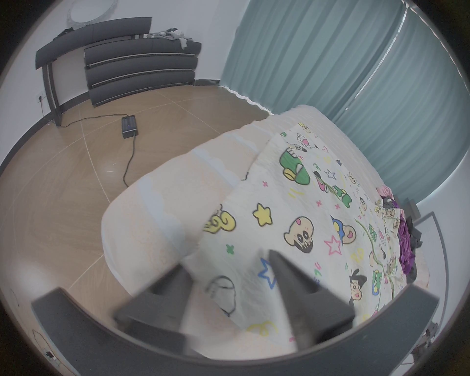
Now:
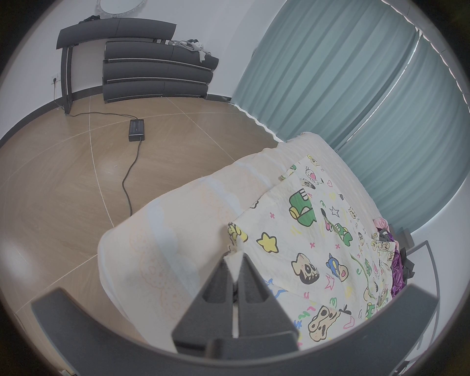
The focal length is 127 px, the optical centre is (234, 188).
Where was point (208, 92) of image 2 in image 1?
[196, 77]
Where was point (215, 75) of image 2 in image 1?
[200, 59]
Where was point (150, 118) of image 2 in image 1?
[140, 113]
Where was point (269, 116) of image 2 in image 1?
[261, 94]
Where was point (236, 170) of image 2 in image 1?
[222, 139]
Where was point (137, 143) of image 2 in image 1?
[131, 139]
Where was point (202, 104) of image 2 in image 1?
[191, 90]
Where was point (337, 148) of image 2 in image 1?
[335, 120]
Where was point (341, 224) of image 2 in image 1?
[339, 187]
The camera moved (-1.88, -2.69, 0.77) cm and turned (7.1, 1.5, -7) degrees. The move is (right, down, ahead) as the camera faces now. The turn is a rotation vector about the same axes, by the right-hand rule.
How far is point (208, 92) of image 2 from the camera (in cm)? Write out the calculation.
In image 1: (196, 77)
Lens distortion: too large to triangulate
Depth by eye ≈ 143.0 cm
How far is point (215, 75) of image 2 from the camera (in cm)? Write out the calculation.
In image 1: (200, 59)
Lens distortion: too large to triangulate
Depth by eye ≈ 128.3 cm
